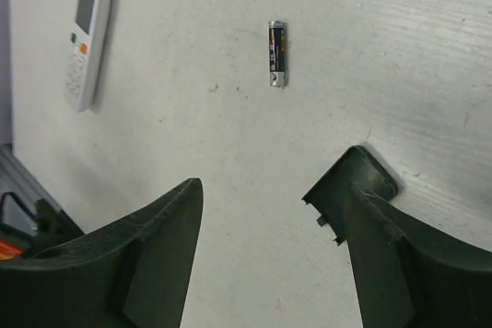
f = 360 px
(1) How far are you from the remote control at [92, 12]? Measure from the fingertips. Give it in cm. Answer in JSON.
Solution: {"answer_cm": 31.0}
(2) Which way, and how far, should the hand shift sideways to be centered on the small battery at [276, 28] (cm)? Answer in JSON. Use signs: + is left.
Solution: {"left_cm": -0.2}
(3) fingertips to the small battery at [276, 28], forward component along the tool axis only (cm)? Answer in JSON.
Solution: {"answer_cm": 12.6}
